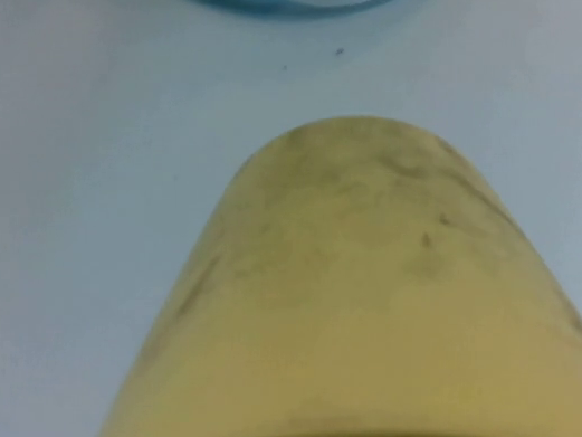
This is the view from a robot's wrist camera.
In the actual world, the surface at [575, 35] is how far from the surface at [45, 322] (inches)?
=> roughly 11.4 inches
Would the surface at [102, 331] be more than 10 inches from the camera in this shot? Return a boolean.
=> true
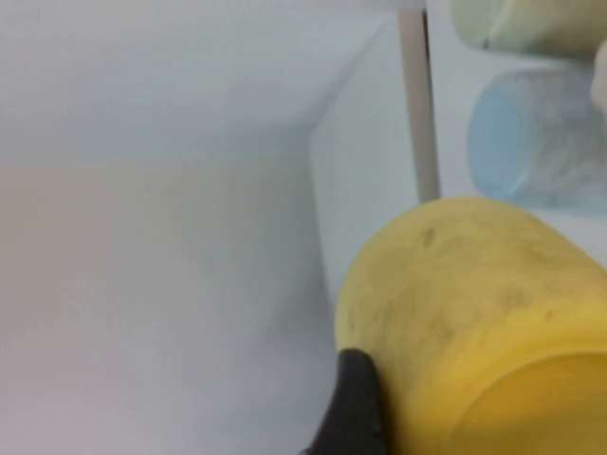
In the actual world, the surface at [123, 151] is how far from the blue cup near [537, 136] (inches)?
=> roughly 39.4 inches
Would the surface at [266, 238] be more than 110 inches from the camera in this shot? Return a boolean.
=> false
